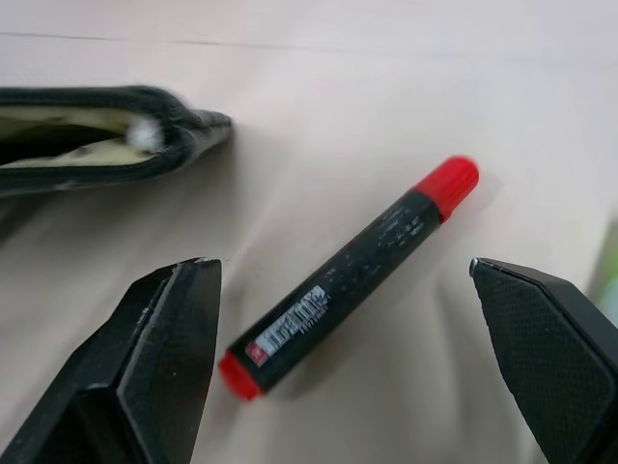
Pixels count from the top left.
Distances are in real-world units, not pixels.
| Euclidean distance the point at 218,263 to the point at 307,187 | 79 mm |
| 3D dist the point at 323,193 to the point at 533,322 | 107 mm |
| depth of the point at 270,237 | 156 mm |
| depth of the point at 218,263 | 103 mm |
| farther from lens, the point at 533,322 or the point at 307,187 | the point at 307,187 |
